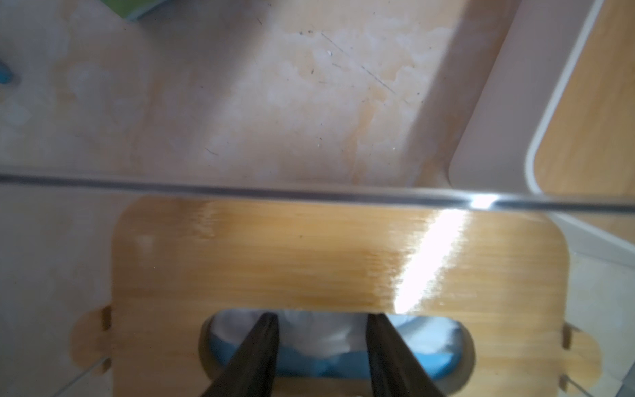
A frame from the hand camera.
From the camera, how far is the wooden plate at (x=309, y=257)? Use a full sentence.
Measured from the camera, the wooden plate at (x=309, y=257) is 8 centimetres away.

does the spot at pixel (x=137, y=50) sit closer to the lens than the spot at pixel (x=529, y=148) does
Yes or no?
no

What's the distance from my viewpoint to the spot at pixel (x=187, y=330)? Use a full sentence.
In this image, the depth of the spot at pixel (x=187, y=330) is roughly 8 centimetres.

